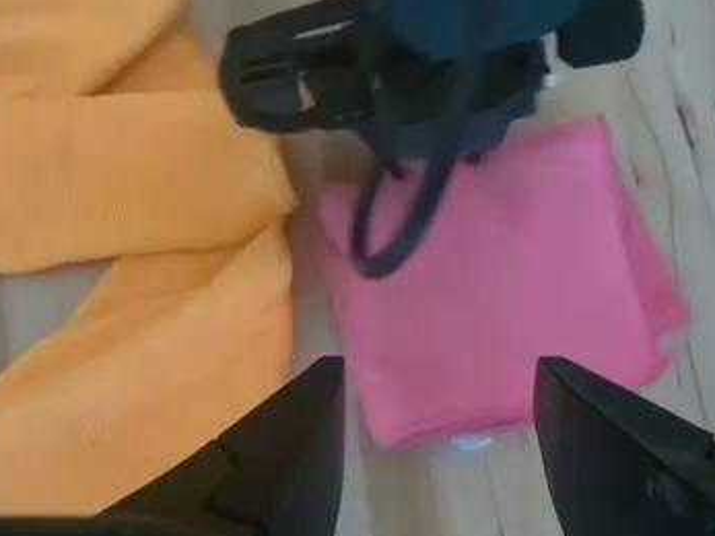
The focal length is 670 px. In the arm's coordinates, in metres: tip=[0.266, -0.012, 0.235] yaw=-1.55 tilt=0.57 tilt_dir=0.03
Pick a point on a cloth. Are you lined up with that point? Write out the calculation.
Cloth: at (532, 281)
Spot straight below the gripper: (399, 399)
Offset right in the picture ≈ 0.071 m
Offset up in the picture ≈ 0.064 m
Picture right, in the arm's axes = (cos(yaw), sin(yaw)) = (cos(-1.55), sin(-1.55)) = (0.021, -1.000)
Picture up, in the arm's axes = (-sin(yaw), cos(yaw)) = (1.000, 0.021)
Move = offset right × picture right + offset up × picture up = 0.071 × (0.021, -1.000) + 0.064 × (1.000, 0.021) = (0.065, -0.070) m
New position = tip + move = (0.266, -0.012) + (0.065, -0.070) = (0.331, -0.082) m
Distance to move = √(0.065² + (-0.070)²) = 0.096 m
Lined up (within 0.02 m)? 0.096 ≥ 0.02, so no
